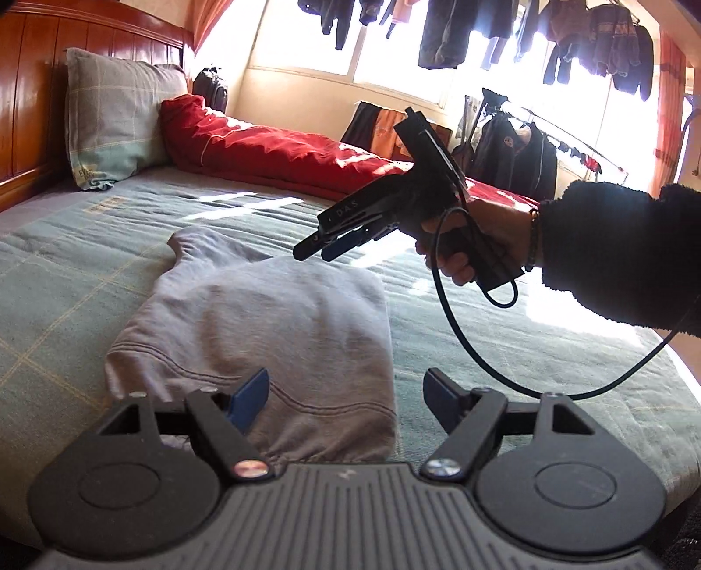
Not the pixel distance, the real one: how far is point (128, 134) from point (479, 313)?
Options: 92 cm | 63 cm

92 cm

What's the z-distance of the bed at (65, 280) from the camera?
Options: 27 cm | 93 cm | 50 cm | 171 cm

27 cm

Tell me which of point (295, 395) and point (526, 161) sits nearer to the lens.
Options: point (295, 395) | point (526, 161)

point (295, 395)

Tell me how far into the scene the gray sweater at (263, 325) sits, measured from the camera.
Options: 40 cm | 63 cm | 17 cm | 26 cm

26 cm

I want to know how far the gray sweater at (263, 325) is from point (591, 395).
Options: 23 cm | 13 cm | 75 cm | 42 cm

42 cm

